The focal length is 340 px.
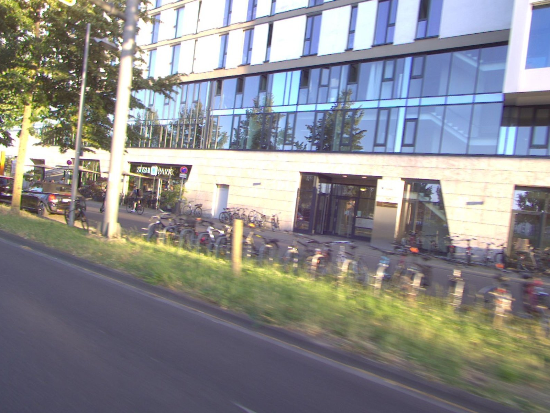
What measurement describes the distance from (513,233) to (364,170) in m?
7.56

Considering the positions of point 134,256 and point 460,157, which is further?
point 460,157

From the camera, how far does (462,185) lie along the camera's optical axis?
1594 centimetres

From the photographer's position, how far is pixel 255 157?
75.0 ft

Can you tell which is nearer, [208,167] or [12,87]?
[12,87]

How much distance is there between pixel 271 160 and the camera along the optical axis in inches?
870

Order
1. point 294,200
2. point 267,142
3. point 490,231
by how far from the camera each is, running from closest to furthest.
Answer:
point 490,231, point 294,200, point 267,142

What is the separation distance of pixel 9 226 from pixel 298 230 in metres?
14.3

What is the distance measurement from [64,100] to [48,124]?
1.22m

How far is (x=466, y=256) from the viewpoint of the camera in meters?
15.1

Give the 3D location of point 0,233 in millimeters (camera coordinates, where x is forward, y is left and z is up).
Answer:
(9169, 7256, -683)

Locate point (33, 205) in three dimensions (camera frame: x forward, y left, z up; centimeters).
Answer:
(1661, 1159, 3)

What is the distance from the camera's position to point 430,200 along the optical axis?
1691 cm

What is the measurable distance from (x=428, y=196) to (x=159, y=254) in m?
13.8

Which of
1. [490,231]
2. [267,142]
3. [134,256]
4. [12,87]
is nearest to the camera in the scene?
[134,256]

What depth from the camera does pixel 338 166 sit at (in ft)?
64.0

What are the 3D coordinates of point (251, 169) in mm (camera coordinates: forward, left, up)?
(22934, 1554, 2352)

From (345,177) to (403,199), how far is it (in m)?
3.82

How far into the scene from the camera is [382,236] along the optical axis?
17.1 m

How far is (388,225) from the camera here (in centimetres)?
1703

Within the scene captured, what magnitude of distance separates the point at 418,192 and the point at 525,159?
4628 millimetres

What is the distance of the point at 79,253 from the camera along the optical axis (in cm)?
740

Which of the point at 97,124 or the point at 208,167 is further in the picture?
the point at 208,167
